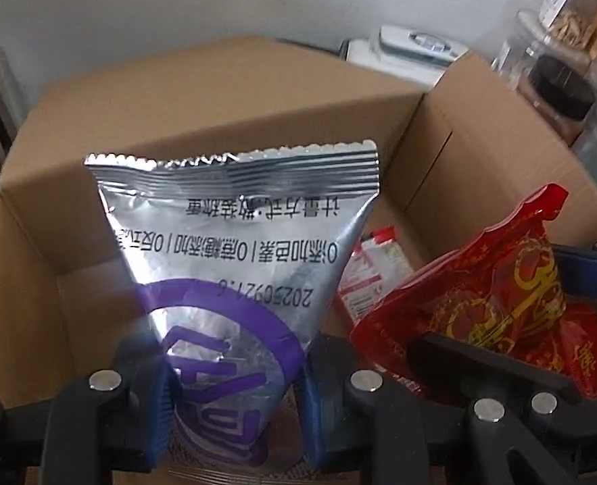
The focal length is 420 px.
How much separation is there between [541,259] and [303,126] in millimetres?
128

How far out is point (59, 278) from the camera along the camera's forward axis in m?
0.207

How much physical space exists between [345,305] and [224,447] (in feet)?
0.461

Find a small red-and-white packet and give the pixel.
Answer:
[374,271]

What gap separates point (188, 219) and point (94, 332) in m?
0.153

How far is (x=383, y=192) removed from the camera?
28.2cm

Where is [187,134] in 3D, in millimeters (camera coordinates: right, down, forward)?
(-47, -46, 171)

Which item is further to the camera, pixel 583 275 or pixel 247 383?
pixel 583 275

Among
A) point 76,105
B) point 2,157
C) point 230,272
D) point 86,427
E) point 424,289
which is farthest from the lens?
point 2,157

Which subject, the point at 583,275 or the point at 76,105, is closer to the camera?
the point at 583,275

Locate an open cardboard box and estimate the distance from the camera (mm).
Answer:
[206, 115], 185 mm

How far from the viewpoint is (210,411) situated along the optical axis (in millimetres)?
85

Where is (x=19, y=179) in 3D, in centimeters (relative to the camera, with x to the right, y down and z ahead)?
(-11.5, -2.4, 14.4)

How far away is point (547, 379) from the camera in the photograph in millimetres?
87

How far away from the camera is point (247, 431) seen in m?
0.088

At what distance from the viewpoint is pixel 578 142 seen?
24.4 centimetres

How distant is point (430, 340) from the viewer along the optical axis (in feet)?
0.375

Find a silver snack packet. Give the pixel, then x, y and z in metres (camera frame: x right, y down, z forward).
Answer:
(232, 271), at (-0.013, 0.006, 0.082)

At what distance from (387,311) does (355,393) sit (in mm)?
54

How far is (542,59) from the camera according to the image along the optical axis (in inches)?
10.17
